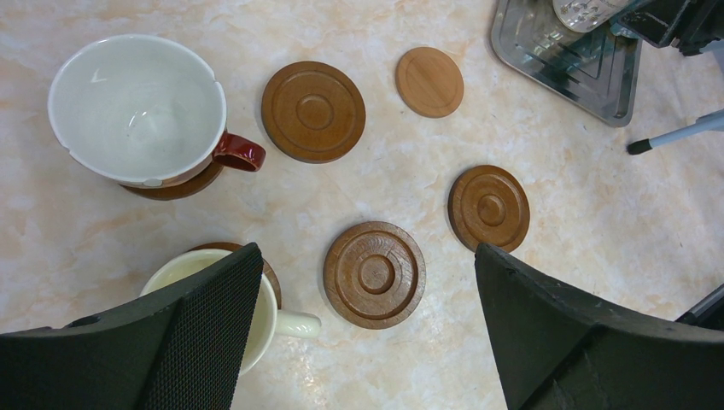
Query: Can you tell how far the cream mug near (137, 100) is from the camera in cm?
Result: 31.0 centimeters
Query: Can you tell how far the red handle is from the camera in cm?
Result: 28.5 centimeters
Query: Determine the physical width of the red handle. Measure in cm.
Result: 3.5 centimeters
